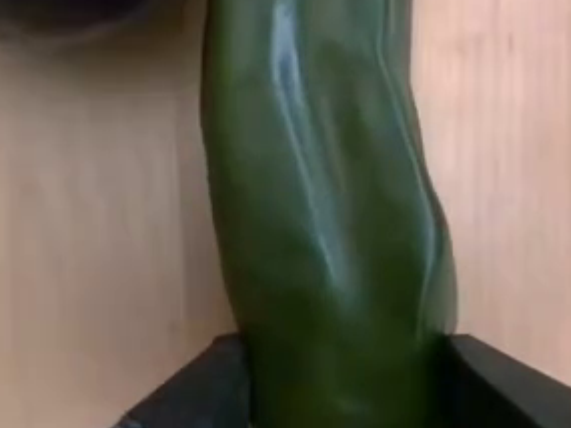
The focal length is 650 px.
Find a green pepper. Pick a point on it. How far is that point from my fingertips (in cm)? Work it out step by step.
Where the fingertips would meet: pixel (338, 373), depth ≈ 10.9 cm
Green pepper: pixel (331, 233), depth ≈ 9.2 cm
Forward = object depth − fingertip depth = 9.2 − 10.9 = -1.7 cm
Right of the fingertips ≈ -0.3 cm
Down from the fingertips ≈ -2.3 cm
Straight-line distance = √(forward² + right² + down²) = √((-1.7)² + (-0.3)² + (-2.3)²) = 2.9 cm
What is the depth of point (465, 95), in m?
0.12
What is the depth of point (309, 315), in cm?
9.3
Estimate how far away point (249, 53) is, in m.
0.09
